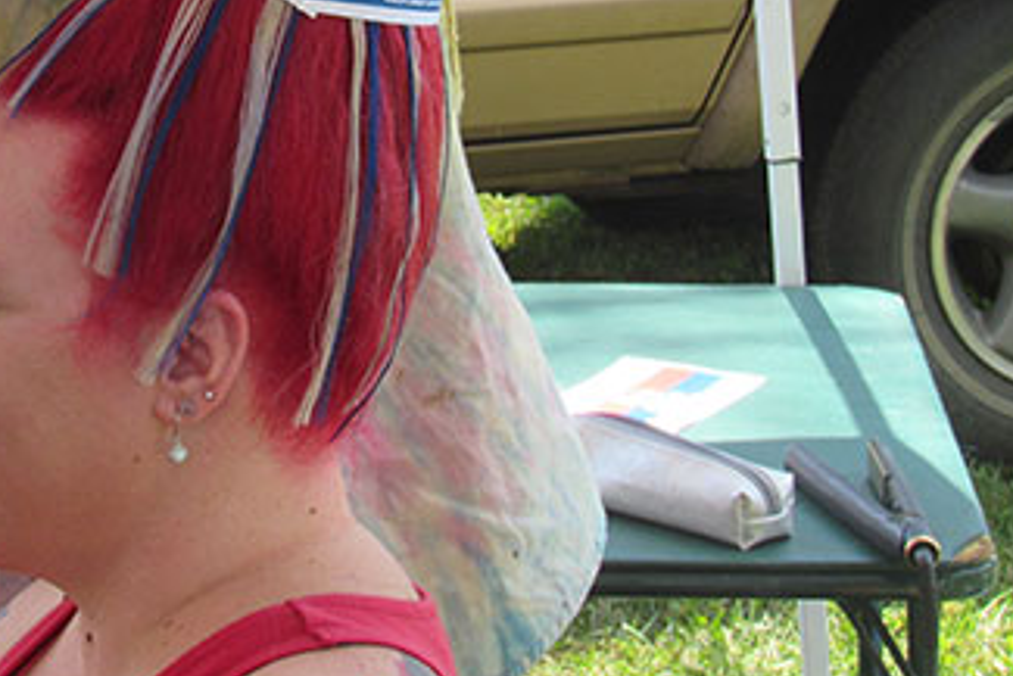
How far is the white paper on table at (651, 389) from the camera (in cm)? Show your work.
Opposite edges: (562, 395), (765, 380)
Physical size ≈ 22.8 cm
Apparent size = sqrt((765 - 562)^2 + (395 - 380)^2) = 204 px
Focal length ≈ 2250 px
Depth = focal length * physical size / apparent size = 2250 * 22.8 / 204 = 251.5 cm
